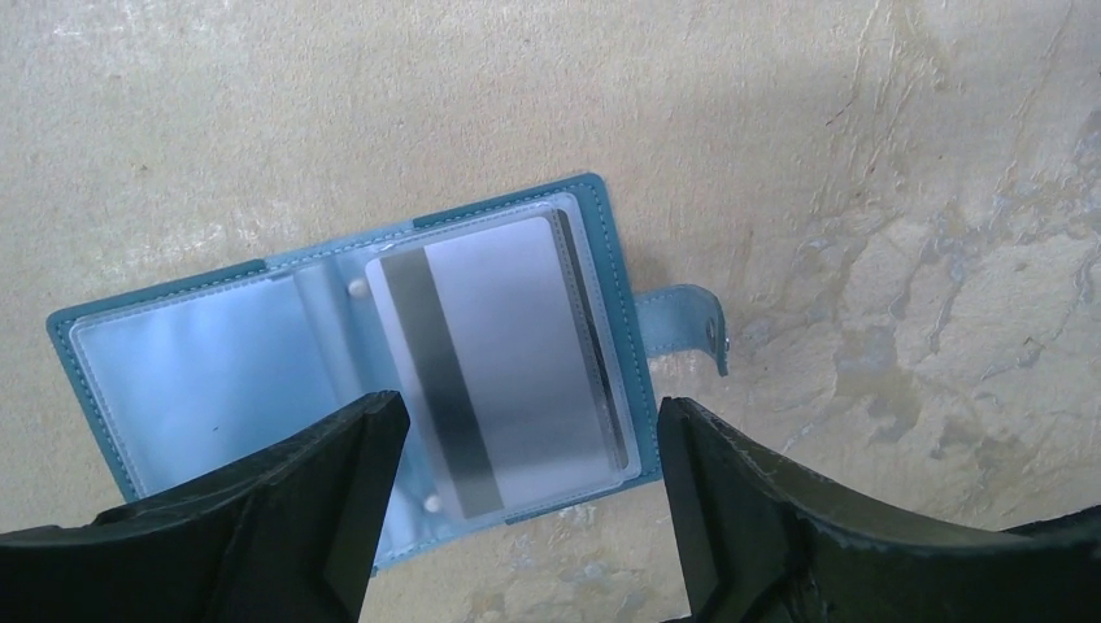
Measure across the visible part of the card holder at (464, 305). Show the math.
Actual span ≈ 19.3 cm
Opposite edges: (110, 467), (720, 309)
Span in pixels = √((720 - 110)² + (467 - 309)²) = 630 px
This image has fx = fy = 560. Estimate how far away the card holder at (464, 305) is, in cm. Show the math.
Distance = focal length · actual span / span in pixels = 560 · 19.3 / 630 = 17.2 cm
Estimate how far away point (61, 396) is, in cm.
16.0
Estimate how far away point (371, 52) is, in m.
0.156
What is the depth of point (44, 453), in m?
0.162
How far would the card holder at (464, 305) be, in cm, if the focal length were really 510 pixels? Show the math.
Distance = focal length · actual span / span in pixels = 510 · 19.3 / 630 = 15.6 cm
